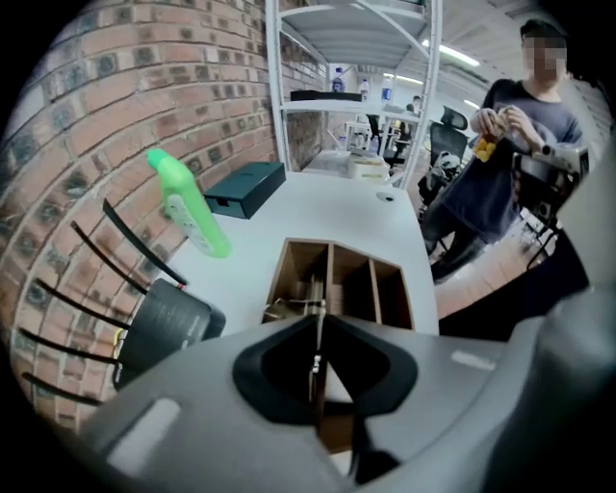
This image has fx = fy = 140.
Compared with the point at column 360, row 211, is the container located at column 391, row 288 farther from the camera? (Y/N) N
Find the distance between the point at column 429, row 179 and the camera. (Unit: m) 0.904 m
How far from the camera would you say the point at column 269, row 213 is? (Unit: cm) 37.3 cm
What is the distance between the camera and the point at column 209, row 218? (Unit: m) 0.217 m
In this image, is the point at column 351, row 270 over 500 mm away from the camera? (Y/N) N
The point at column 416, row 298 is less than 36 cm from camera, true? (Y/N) Y
